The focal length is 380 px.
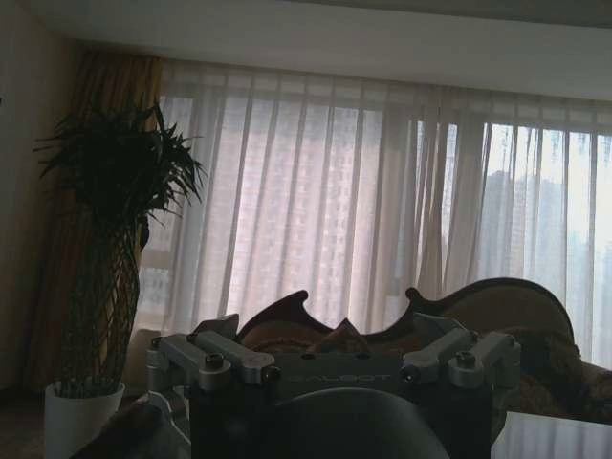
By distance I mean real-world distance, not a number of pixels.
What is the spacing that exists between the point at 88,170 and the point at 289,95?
4.690 ft

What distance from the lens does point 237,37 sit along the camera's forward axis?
214.2 centimetres

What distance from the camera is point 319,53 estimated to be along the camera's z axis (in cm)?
221.0

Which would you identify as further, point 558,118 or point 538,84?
point 558,118

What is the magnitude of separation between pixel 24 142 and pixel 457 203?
2.704m

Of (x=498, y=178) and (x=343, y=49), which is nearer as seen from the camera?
(x=343, y=49)

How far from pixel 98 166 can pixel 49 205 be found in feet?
3.236

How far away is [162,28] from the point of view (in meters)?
2.122

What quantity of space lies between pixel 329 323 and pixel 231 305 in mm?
655

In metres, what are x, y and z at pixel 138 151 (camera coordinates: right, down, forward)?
(-0.771, -0.376, 1.704)

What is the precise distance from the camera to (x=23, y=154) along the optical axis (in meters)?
2.167

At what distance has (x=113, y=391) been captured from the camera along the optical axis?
1.788m

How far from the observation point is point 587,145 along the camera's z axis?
8.421 ft

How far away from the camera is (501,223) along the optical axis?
8.324ft

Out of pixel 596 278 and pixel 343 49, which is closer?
pixel 343 49

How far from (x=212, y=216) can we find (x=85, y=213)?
78.4 cm

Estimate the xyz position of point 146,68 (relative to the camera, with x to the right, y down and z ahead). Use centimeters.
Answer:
(-108.8, -111.9, 252.5)

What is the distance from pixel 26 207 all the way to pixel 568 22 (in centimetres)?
303.2

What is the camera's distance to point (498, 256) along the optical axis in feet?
8.247

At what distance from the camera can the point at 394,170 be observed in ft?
8.421

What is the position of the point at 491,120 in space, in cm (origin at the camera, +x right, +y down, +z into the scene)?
(127.3, -79.5, 260.9)
